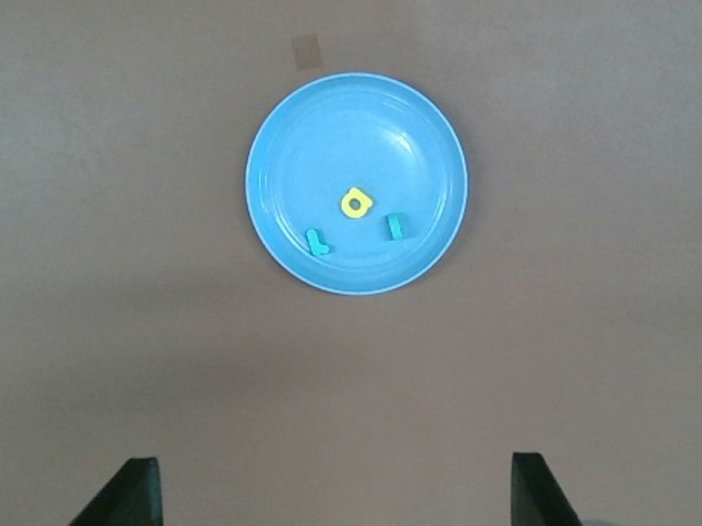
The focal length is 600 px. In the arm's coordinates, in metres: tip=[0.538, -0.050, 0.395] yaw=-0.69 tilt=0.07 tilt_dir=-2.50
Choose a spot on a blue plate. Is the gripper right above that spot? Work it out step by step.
Blue plate: at (353, 131)
Spot straight below the gripper: (373, 244)
Gap right in the image ≈ -0.017 m
Gap up in the image ≈ 0.104 m
Image right, in the arm's axes = (cos(yaw), sin(yaw)) = (cos(-0.69), sin(-0.69)) = (0.771, -0.637)
Image up, in the arm's axes = (-sin(yaw), cos(yaw)) = (0.637, 0.771)
Move = gap right * image right + gap up * image up = -0.017 * (0.771, -0.637) + 0.104 * (0.637, 0.771) = (0.053, 0.091) m
Target = tip + move = (0.538, -0.050) + (0.053, 0.091) = (0.591, 0.041) m
Length of the move = sqrt(0.053^2 + 0.091^2) = 0.105 m
Lined up (within 0.02 m)? 0.105 >= 0.02, so no
